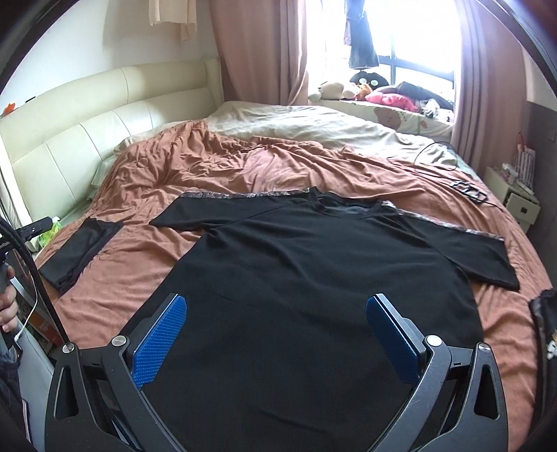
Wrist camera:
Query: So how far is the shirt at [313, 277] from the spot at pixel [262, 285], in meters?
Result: 0.086 m or so.
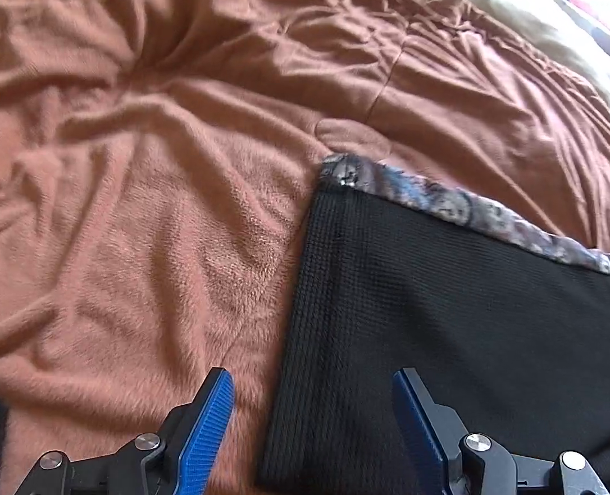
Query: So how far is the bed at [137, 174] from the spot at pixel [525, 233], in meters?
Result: 0.258 m or so.
